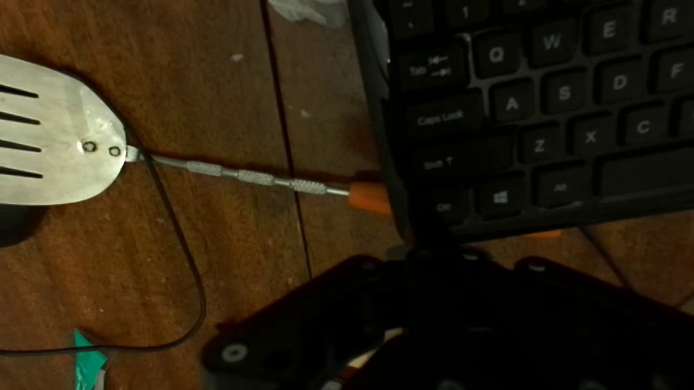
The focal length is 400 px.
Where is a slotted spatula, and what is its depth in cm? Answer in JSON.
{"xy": [63, 145], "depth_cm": 19.7}
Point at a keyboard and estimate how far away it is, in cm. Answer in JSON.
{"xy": [531, 91], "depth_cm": 15.0}
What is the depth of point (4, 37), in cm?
19.2
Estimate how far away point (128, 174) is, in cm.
21.4
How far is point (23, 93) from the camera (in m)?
0.188
